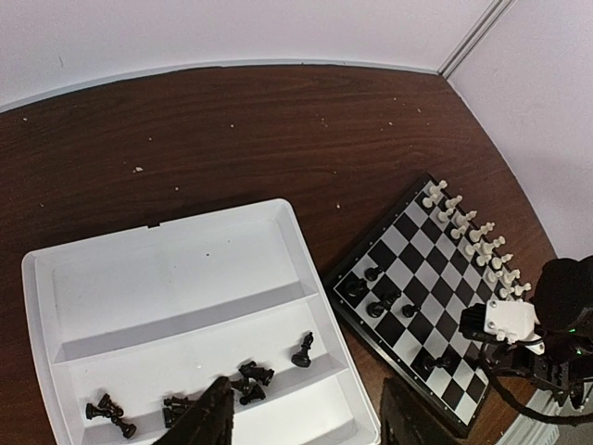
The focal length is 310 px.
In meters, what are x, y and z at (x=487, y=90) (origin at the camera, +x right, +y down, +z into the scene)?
(0.475, -0.366, 0.659)

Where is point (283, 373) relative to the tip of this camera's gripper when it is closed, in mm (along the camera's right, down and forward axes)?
(-22, 86, 193)

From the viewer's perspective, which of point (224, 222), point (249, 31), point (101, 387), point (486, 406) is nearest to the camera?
point (101, 387)

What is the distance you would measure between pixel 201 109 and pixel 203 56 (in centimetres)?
13.1

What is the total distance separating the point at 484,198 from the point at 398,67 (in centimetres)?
36.9

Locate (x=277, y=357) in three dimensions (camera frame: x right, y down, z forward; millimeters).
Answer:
(-27, 124, 291)

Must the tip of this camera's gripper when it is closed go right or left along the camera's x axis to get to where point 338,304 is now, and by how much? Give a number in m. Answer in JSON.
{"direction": "right", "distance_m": 0.035}

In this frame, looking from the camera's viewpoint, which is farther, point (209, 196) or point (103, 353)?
point (209, 196)

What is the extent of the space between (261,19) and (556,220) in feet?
2.498

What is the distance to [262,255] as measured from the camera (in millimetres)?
332

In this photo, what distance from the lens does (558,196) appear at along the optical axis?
0.566 m

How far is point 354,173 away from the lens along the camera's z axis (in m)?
0.433

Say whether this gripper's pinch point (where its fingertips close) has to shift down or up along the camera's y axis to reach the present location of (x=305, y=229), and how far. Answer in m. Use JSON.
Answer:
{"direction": "up", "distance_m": 0.055}

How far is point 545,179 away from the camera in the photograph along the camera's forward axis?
589mm

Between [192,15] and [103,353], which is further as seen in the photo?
[192,15]

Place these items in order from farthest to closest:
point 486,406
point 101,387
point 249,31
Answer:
point 249,31, point 486,406, point 101,387

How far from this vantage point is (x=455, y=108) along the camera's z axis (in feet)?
2.122

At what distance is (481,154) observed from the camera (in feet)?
1.948

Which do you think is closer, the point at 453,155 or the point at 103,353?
the point at 103,353

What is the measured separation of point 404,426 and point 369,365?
0.906 feet

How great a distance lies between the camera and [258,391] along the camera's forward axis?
26.1cm

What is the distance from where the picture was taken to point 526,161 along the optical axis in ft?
2.037

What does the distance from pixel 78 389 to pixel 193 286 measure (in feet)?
0.521

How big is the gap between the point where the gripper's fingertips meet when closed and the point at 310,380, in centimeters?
20.9

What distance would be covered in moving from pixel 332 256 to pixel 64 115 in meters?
0.410

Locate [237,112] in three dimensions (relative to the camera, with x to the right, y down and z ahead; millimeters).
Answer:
(-95, -168, 412)

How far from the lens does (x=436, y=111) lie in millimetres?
601
